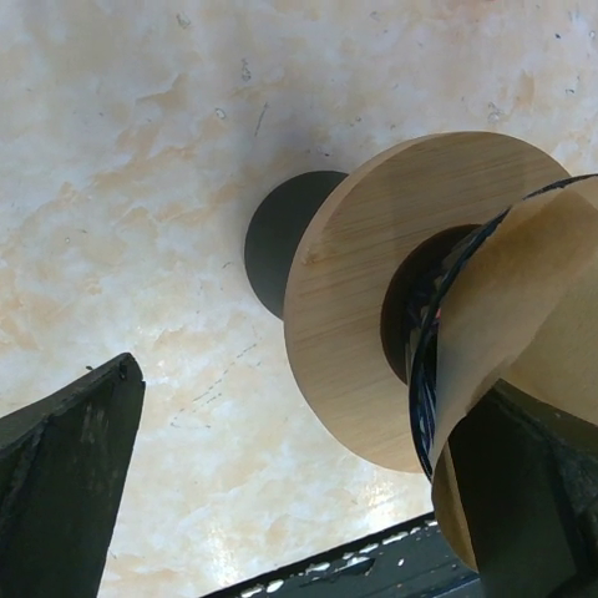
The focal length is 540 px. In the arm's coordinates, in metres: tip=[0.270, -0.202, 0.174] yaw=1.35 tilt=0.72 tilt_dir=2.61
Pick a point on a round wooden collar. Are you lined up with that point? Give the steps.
Round wooden collar: pixel (441, 183)
Where the gripper would land if lowered straight down: (215, 281)
Gap right in the image ≈ 0.053 m
Gap up in the image ≈ 0.051 m
Image right, in the arm's axes = (cos(yaw), sin(yaw)) = (cos(1.35), sin(1.35)) = (0.219, 0.976)
Image up, in the arm's axes = (-sin(yaw), cos(yaw)) = (-0.976, 0.219)
Move = gap right · image right + gap up · image up = 0.053 · (0.219, 0.976) + 0.051 · (-0.976, 0.219) = (-0.038, 0.063) m
Target = tip + move = (0.270, -0.202) + (-0.038, 0.063) = (0.232, -0.139) m
Distance to move = √((-0.038)² + 0.063²) = 0.074 m
Lined up (within 0.02 m)? 0.074 ≥ 0.02, so no
